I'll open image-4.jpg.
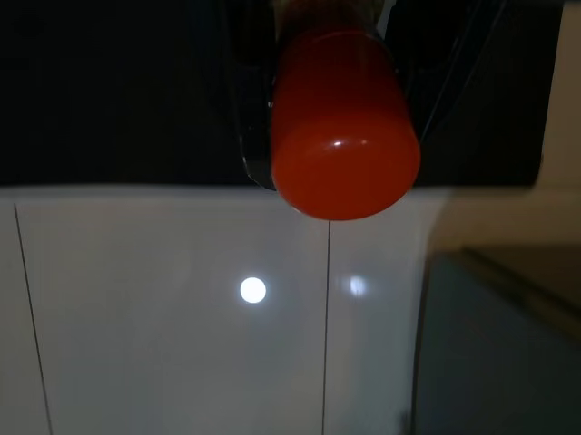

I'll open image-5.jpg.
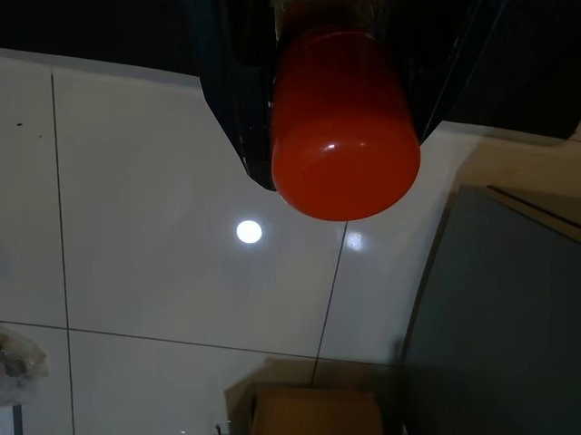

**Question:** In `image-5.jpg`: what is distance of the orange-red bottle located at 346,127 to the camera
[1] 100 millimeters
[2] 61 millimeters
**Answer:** [2] 61 millimeters

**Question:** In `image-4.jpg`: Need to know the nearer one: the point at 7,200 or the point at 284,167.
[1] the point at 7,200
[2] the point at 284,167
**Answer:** [2] the point at 284,167

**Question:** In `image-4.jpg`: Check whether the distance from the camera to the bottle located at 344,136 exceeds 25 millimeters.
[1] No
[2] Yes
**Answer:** [2] Yes

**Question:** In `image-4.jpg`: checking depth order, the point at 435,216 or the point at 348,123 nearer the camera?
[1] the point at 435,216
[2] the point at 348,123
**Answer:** [2] the point at 348,123

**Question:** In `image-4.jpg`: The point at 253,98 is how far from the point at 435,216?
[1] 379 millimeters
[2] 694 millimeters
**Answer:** [2] 694 millimeters

